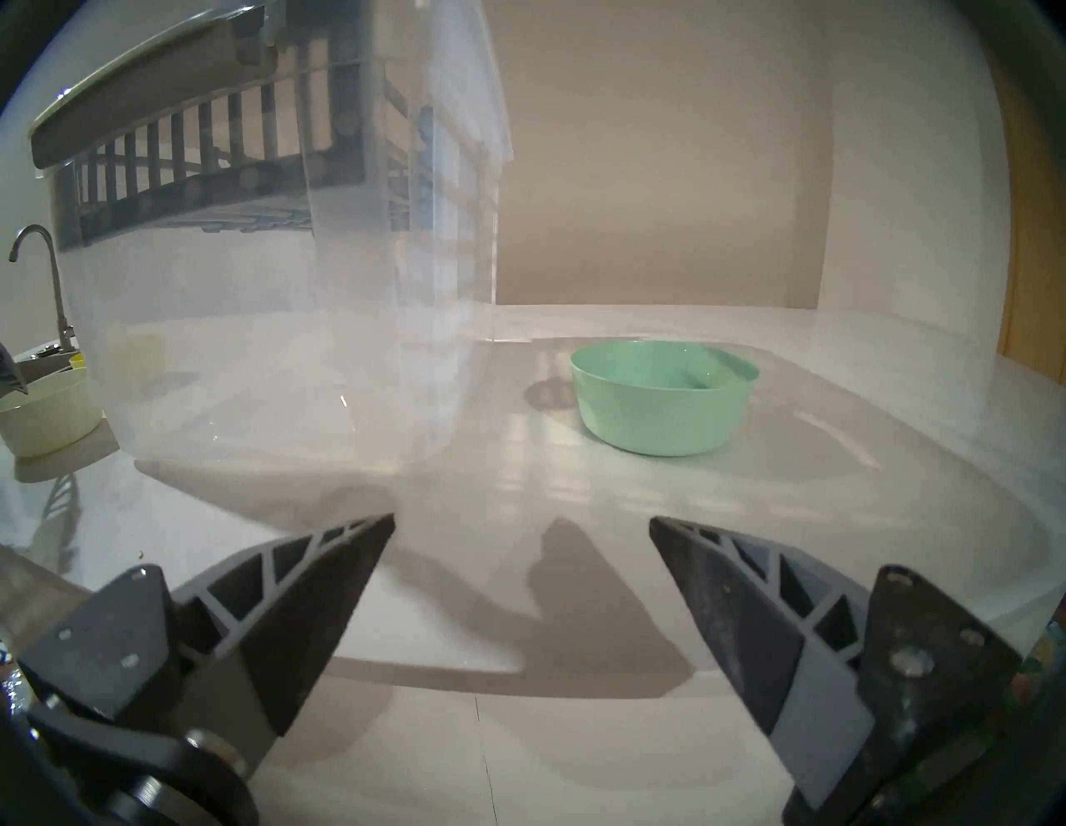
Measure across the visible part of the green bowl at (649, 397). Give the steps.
Physical span ≈ 9.7 cm
Opposite edges: (577, 398), (748, 398)
Span in the image = 748 - 577 = 171 px
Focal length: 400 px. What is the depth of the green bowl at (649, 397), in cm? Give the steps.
Distance = focal length · physical span / span in the image = 400 · 9.7 / 171 = 22.7 cm
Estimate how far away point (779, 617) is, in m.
0.06
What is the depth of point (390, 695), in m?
0.11
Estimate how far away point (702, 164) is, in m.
1.00
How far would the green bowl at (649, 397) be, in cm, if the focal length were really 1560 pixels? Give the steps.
Distance = focal length · physical span / span in the image = 1560 · 9.7 / 171 = 88.5 cm
